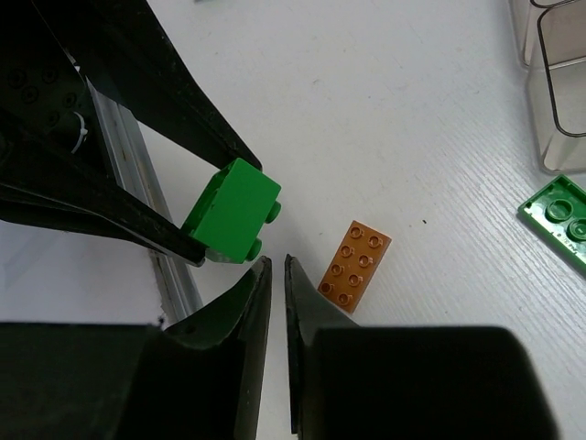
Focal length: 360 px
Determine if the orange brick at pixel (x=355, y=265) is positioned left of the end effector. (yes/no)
No.

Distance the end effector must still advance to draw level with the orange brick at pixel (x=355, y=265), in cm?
About 6.6 centimeters.

